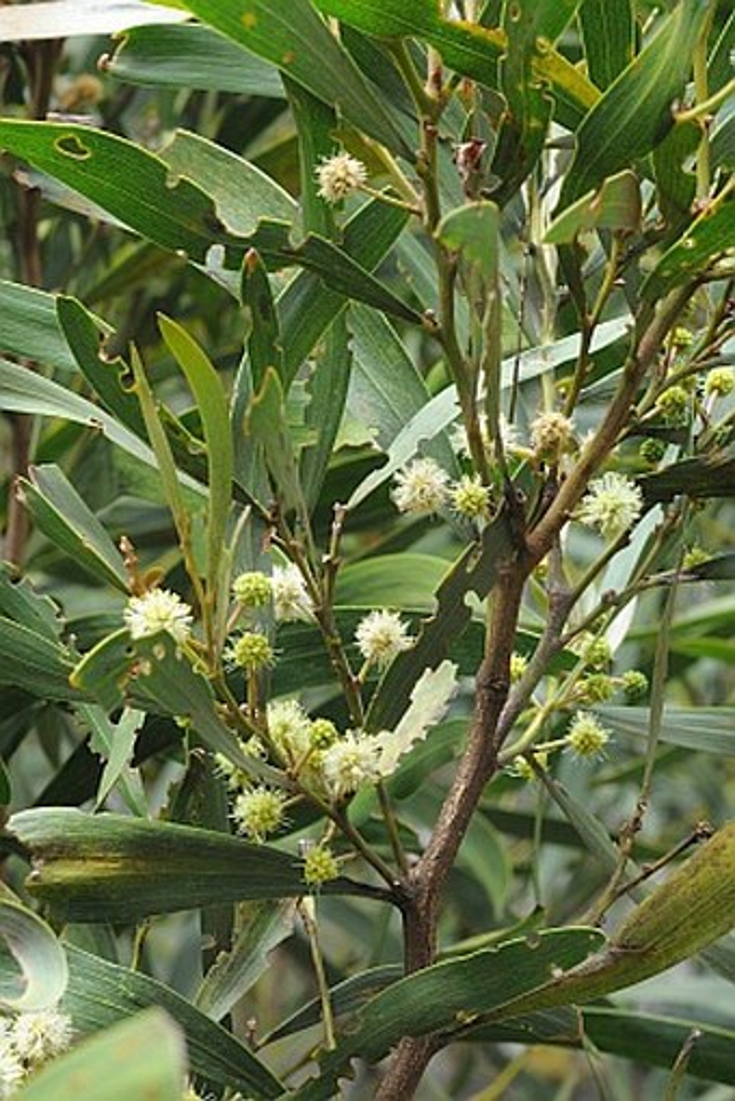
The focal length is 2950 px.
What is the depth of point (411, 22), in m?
0.47
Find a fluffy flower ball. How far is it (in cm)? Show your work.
Position in the image: (158, 615)
Edge pixels: (124, 611), (191, 619)
Size in pixels = sqrt((191 - 124)**2 + (619 - 611)**2) = 67 px
True size ~ 1.0 cm
Distance from the camera = focal length * true size / size in pixels = 2950 * 1.0 / 67 = 44.0 cm
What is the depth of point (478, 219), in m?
0.43
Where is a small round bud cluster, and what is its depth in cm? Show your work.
Position in the image: (610, 505)
Edge pixels: (589, 526), (632, 483)
Size in pixels = sqrt((632 - 589)**2 + (526 - 483)**2) = 61 px
True size ~ 1.0 cm
Distance from the camera = focal length * true size / size in pixels = 2950 * 1.0 / 61 = 48.4 cm
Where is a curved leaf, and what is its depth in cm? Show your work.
Position in the image: (150, 868)
Edge pixels: (33, 855), (379, 894)
Size in pixels = sqrt((379 - 33)**2 + (894 - 855)**2) = 348 px
True size ~ 5.8 cm
Distance from the camera = focal length * true size / size in pixels = 2950 * 5.8 / 348 = 49.2 cm
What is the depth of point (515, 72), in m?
0.46
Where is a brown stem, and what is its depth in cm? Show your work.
Position in the image: (500, 684)
Edge pixels: (383, 1099), (682, 288)
Size in pixels = sqrt((682 - 383)**2 + (1099 - 288)**2) = 864 px
True size ~ 14.8 cm
Distance from the camera = focal length * true size / size in pixels = 2950 * 14.8 / 864 = 50.5 cm
